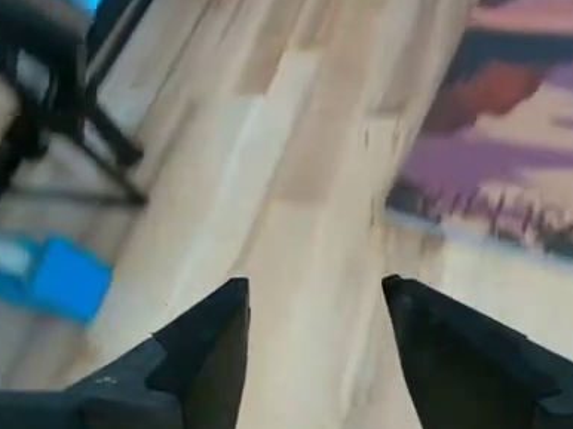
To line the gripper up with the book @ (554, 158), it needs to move 0.166 metres to the right.
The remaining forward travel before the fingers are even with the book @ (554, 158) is 0.194 metres.
